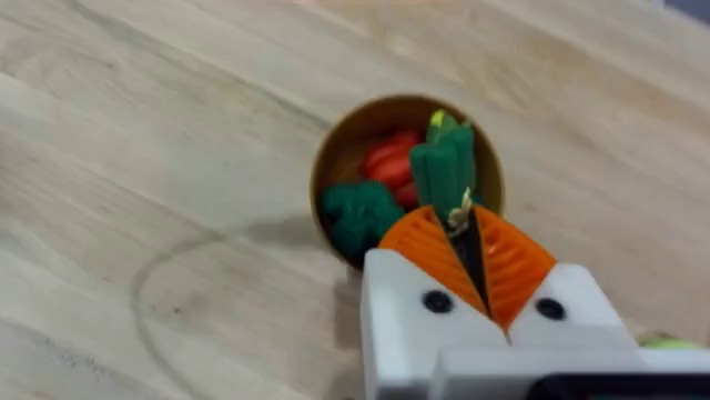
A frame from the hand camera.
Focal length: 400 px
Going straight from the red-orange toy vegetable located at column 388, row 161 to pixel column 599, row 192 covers 22.9cm.
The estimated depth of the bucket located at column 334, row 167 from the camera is 33.0cm.
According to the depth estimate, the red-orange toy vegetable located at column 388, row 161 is 31.7cm from the camera.
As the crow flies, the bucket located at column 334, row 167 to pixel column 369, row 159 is 3.0cm.
